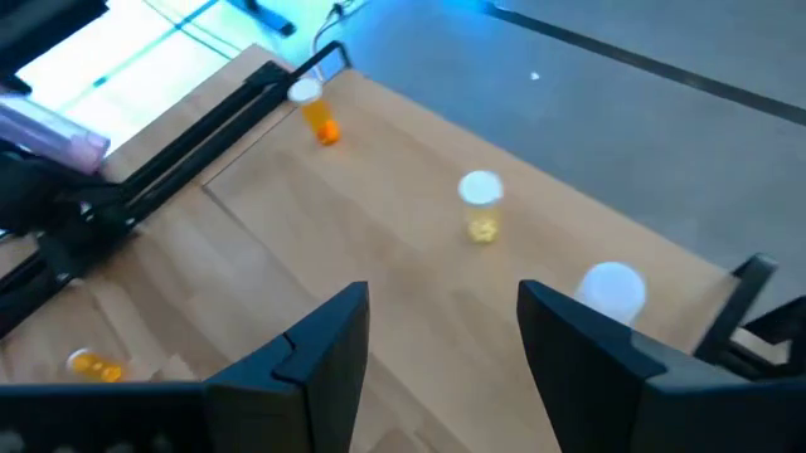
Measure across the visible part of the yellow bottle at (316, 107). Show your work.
Real span: about 6.4 cm
Opposite edges: (297, 81), (338, 138)
Span in the image = sqrt((338 - 297)^2 + (138 - 81)^2) = 70 px
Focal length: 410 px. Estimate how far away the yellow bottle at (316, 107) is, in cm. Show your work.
Distance = focal length * real span / span in the image = 410 * 6.4 / 70 = 37.5 cm
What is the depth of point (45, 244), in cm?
57.0
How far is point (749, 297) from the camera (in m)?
0.238
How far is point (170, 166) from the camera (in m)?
0.636
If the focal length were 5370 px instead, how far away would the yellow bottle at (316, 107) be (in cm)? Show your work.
Distance = focal length * real span / span in the image = 5370 * 6.4 / 70 = 491.0 cm
